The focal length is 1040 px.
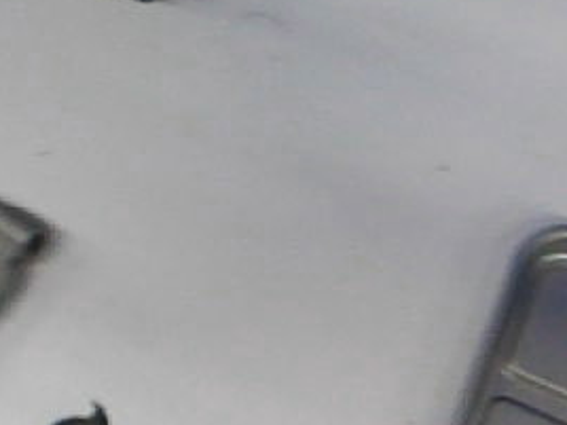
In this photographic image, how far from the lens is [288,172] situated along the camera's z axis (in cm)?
32.7

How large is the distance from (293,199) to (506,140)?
0.07m

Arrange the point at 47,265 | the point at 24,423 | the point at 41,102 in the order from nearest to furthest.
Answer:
the point at 24,423, the point at 47,265, the point at 41,102

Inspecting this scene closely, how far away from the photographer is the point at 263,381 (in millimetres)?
299

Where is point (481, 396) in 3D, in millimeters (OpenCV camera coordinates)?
(55, 51, 288)

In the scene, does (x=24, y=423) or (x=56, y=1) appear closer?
(x=24, y=423)

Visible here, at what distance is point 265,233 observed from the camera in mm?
319

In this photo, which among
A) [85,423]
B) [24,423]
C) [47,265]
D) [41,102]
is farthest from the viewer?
[41,102]

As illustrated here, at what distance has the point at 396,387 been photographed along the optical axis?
0.29 meters

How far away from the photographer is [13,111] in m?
0.34

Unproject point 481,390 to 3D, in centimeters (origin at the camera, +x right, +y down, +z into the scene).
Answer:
(5.5, 5.0, 28.9)

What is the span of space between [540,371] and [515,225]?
0.05m

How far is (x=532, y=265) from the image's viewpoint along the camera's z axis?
0.30 metres

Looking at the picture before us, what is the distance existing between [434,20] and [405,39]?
0.50 inches

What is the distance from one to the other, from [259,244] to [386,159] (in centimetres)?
4.8

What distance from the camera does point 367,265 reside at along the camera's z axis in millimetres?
312

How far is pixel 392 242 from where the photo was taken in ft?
1.03

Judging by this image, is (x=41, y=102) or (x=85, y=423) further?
(x=41, y=102)

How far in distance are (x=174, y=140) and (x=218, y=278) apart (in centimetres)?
5.0

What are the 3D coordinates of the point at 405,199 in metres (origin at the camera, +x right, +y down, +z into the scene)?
(0.038, -0.004, 0.320)

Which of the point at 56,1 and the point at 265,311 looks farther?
the point at 56,1

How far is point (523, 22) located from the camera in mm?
344

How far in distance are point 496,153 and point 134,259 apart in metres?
0.12
